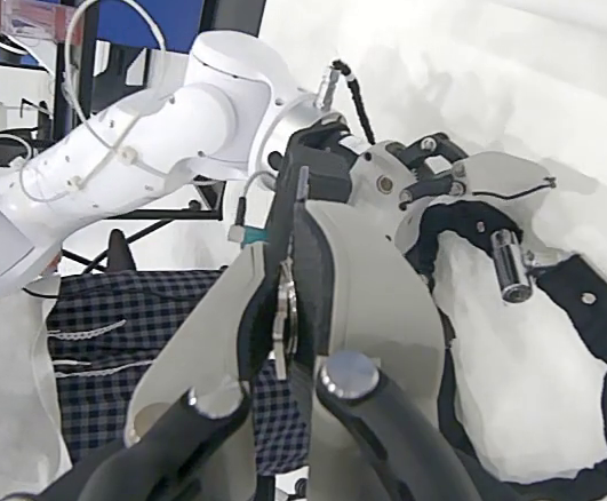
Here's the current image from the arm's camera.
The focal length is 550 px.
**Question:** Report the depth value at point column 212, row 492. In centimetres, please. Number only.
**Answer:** 8.3

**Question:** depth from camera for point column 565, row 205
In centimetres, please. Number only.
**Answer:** 34.6

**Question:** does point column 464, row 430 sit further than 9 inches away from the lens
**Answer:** Yes.

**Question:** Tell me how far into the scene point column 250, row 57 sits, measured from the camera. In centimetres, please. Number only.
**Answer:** 40.3

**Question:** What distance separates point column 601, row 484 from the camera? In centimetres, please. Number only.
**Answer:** 30.9

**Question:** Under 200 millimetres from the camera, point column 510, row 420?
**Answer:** No.

